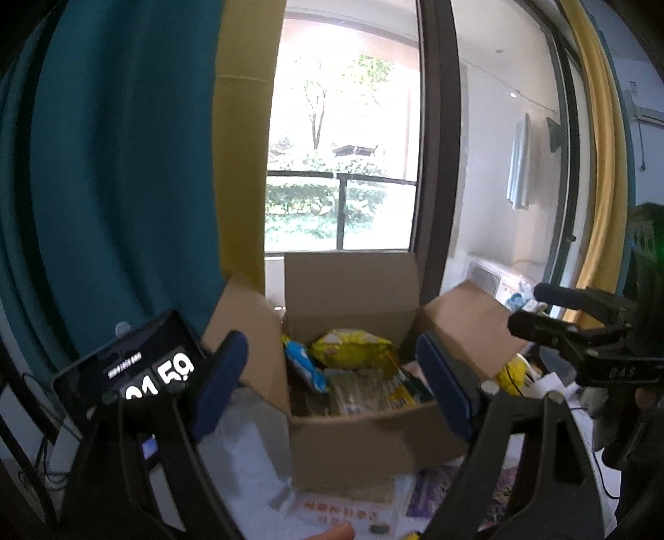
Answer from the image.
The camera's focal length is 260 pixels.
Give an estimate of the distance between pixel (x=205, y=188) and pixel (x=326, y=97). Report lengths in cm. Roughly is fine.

181

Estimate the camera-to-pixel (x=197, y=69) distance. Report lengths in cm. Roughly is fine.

19

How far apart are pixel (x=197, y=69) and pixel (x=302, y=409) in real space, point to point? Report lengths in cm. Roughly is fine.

48

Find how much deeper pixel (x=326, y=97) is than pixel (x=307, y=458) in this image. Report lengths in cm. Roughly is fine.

140

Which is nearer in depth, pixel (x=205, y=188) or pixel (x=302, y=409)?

pixel (x=205, y=188)

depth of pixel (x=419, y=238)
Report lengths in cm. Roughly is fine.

54

